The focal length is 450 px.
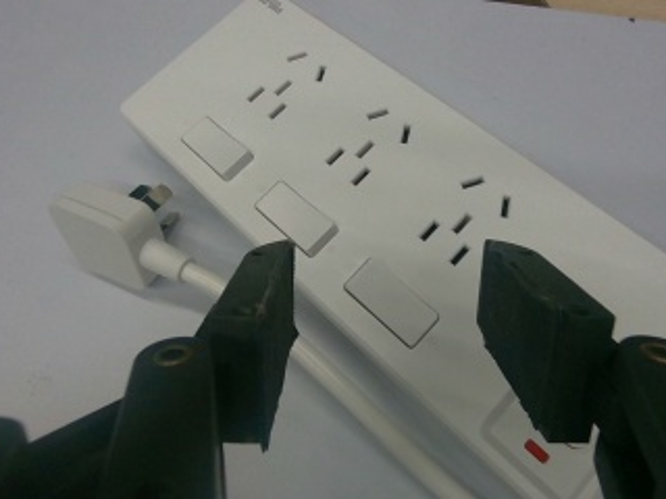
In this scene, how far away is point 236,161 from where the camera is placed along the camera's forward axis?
0.544 feet

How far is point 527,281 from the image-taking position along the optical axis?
0.269 ft

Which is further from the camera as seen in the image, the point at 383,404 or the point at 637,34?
the point at 637,34

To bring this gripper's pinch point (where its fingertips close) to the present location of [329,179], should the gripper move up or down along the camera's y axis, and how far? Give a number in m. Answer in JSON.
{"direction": "up", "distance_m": 0.031}

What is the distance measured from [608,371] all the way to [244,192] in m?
0.127

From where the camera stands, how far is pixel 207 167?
0.170 meters

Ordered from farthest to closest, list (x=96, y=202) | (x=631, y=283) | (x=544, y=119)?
(x=544, y=119) → (x=96, y=202) → (x=631, y=283)

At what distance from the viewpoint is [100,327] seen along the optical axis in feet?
0.589

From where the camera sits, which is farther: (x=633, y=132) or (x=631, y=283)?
(x=633, y=132)

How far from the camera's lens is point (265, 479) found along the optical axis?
0.500 feet

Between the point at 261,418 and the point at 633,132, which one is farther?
the point at 633,132

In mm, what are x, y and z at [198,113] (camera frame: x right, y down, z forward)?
(-53, -54, 179)

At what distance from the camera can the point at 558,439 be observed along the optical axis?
0.246 ft

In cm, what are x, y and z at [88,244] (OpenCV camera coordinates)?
(-8.9, -0.2, 16.7)

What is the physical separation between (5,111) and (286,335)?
0.222 m

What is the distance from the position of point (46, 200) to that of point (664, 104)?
26.6 cm

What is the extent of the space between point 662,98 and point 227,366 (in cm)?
20.2

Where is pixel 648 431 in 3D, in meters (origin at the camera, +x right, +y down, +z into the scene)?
(0.040, 0.023, 0.055)

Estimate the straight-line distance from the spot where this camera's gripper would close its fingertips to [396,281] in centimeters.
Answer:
3.3

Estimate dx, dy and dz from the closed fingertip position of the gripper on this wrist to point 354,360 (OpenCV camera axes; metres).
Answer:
(-0.004, 0.033, 0.050)

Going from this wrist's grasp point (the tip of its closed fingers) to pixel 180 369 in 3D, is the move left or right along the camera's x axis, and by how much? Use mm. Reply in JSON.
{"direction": "left", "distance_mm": 34}

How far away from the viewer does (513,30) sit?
201 millimetres

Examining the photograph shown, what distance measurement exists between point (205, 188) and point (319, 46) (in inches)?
2.93

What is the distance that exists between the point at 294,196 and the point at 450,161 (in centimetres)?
5.6

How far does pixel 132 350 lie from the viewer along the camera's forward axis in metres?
0.175

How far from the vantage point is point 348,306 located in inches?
5.66

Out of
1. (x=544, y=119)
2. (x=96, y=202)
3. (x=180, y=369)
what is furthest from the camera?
(x=544, y=119)
